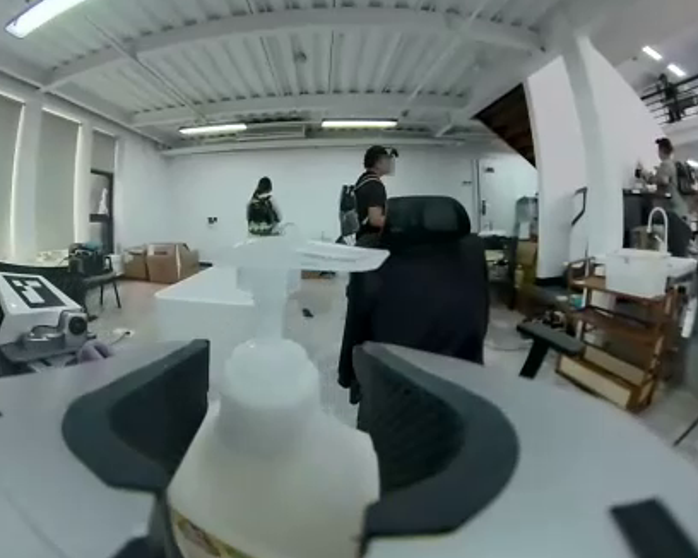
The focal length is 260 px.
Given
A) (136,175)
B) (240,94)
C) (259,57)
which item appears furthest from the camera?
(136,175)

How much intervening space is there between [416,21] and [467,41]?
84.2cm

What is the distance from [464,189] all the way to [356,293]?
5.039 meters

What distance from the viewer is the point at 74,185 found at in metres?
2.399

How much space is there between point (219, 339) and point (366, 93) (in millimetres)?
3787

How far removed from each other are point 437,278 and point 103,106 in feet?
15.677

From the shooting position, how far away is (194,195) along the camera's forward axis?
14.892ft

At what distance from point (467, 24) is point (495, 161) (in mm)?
3846

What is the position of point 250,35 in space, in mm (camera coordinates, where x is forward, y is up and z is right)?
(1523, 2143, -757)

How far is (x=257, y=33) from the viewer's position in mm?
1520

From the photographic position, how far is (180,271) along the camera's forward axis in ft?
12.120

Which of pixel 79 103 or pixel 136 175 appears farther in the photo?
pixel 136 175

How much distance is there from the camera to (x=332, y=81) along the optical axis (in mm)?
2885

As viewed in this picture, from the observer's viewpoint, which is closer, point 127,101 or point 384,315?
point 384,315

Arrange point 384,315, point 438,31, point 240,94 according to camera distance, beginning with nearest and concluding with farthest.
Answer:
point 384,315
point 438,31
point 240,94

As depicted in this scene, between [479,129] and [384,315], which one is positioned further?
[479,129]

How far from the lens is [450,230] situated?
996 mm

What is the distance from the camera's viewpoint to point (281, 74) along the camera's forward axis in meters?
2.530

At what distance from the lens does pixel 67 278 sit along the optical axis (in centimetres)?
190.7

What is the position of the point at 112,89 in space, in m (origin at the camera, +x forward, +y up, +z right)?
(1.934, 2.521, -3.177)

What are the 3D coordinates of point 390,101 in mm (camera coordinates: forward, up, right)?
(3366, 2580, 761)

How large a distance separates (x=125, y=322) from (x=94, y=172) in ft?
10.010

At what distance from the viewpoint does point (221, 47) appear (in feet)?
5.792
